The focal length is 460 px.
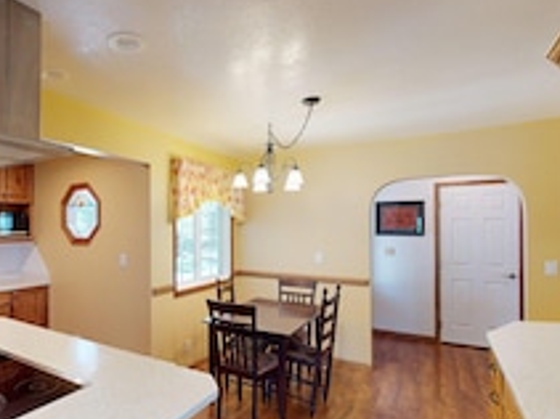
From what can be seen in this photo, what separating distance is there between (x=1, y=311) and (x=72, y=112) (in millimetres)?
1815

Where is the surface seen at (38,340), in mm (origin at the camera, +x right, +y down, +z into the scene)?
(-1100, 581, 1790)

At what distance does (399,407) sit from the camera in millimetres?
3575

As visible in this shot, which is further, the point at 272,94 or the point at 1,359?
the point at 272,94

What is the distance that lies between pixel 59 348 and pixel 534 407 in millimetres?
1659

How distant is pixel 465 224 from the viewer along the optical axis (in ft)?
18.5

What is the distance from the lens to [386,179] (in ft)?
14.9

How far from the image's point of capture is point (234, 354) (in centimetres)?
324

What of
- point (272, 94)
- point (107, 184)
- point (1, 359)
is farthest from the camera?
point (107, 184)

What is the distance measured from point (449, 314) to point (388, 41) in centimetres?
398

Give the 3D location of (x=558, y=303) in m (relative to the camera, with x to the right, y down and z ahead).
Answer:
(2.13, 0.81, 4.42)

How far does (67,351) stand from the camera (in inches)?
65.8

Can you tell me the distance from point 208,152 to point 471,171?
2.37 m

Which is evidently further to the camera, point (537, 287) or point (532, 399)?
point (537, 287)

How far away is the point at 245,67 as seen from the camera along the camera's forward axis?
8.35 feet

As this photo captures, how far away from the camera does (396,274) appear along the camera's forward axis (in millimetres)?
5789

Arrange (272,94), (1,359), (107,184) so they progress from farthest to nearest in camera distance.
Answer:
1. (107,184)
2. (272,94)
3. (1,359)

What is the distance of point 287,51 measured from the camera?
238 centimetres

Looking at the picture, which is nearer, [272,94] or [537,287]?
[272,94]

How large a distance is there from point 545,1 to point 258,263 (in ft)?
11.3

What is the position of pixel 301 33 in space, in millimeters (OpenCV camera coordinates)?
(21, -795, 2188)

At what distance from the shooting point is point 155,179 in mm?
3678

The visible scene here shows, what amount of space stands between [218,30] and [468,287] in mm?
4482
